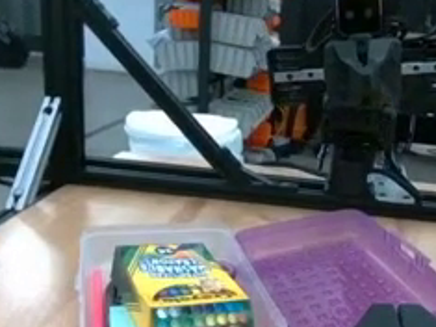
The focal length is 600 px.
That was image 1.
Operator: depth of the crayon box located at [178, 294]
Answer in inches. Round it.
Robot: 16
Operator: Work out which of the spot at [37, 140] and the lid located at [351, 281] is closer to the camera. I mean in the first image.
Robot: lid located at [351, 281]
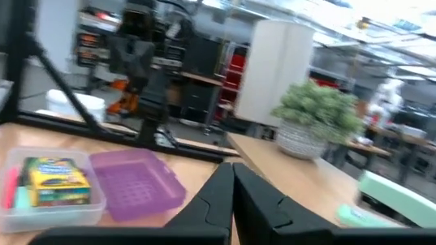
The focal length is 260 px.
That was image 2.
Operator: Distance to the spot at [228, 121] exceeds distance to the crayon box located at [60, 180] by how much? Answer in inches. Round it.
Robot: 128
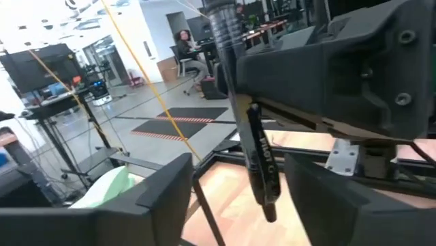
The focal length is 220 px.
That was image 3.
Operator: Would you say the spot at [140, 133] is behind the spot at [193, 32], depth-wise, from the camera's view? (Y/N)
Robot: N.
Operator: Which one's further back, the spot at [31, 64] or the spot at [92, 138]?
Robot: spot at [92, 138]
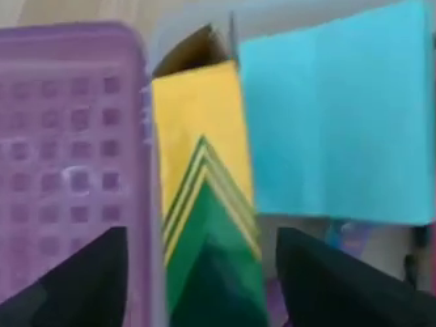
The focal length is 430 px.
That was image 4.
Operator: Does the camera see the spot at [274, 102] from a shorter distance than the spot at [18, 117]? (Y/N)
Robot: Y.
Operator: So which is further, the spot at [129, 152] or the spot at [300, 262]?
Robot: spot at [129, 152]
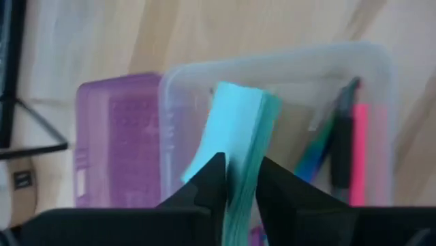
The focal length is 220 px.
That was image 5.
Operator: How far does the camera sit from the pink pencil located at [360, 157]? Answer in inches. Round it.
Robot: 5
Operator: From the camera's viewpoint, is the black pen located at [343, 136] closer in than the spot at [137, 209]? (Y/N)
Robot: N.
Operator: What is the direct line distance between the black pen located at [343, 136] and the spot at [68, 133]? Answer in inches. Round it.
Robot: 13
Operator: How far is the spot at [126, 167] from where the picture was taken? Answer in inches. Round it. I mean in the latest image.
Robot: 9
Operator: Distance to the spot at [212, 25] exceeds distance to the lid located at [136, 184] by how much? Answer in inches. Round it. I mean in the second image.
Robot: 158
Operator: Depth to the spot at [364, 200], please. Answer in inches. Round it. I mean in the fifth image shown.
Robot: 5
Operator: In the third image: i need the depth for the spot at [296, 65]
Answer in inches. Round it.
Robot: 3
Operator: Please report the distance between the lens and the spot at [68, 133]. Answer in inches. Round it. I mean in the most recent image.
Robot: 12
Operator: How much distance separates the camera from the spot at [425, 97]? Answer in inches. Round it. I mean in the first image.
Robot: 23
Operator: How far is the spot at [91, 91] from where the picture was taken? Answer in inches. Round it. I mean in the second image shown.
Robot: 100
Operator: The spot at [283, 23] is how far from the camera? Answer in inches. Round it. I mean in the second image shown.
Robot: 23
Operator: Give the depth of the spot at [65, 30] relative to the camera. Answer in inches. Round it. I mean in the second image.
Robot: 157
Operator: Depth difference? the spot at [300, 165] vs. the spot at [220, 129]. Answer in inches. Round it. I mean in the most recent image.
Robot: 1
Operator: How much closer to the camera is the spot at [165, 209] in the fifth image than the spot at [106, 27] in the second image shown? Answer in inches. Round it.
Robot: 94
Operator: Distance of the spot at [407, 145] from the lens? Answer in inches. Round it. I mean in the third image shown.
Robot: 17
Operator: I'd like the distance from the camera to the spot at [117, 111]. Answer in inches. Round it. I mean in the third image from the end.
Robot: 173
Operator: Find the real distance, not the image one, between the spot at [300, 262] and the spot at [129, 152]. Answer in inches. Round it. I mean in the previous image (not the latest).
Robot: 5
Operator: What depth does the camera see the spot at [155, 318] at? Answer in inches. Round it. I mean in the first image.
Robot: 15
